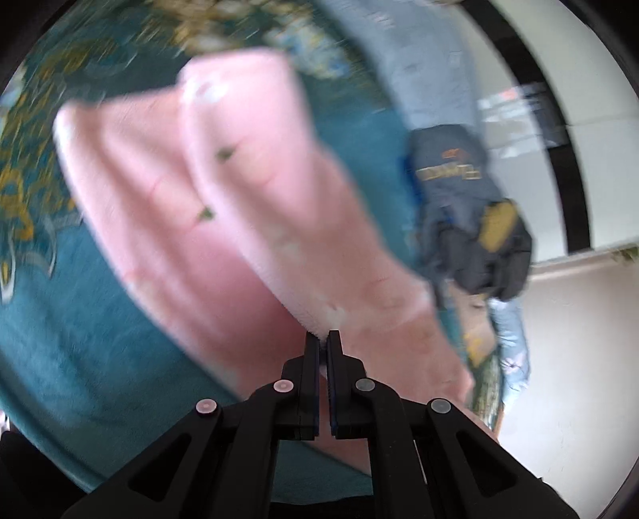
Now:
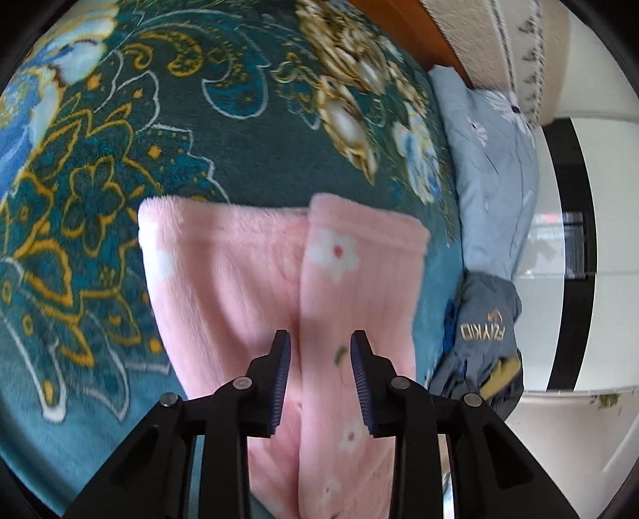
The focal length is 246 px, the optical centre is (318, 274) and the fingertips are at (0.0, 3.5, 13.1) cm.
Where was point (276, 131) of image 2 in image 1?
[145, 68]
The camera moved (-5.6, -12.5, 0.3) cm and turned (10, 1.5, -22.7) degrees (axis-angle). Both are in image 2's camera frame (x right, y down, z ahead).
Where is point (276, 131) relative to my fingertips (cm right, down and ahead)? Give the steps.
In image 1: (145, 68)
Lens distortion: too large to triangulate
Depth by eye: about 15.8 cm
Right of the camera: about -3.0 cm
Down from the camera: about -10.6 cm
From the fingertips = (right, down, depth) - fingertips = (-3.0, -10.6, 15.8) - (0.0, 3.5, 13.1) = (-3.0, -14.1, 2.7) cm
Between the fingers? no
